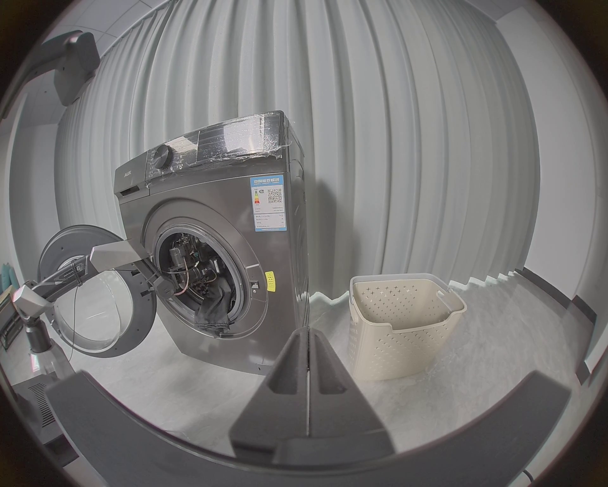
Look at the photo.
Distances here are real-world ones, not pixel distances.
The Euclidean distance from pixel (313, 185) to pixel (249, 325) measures 27.3 in.
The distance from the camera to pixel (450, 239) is 33.3 in.
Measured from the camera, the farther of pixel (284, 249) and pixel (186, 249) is pixel (186, 249).
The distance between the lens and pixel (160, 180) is 12.1 in.
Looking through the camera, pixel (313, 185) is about 32.4 in away.
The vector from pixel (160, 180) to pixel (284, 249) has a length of 13.9 in.
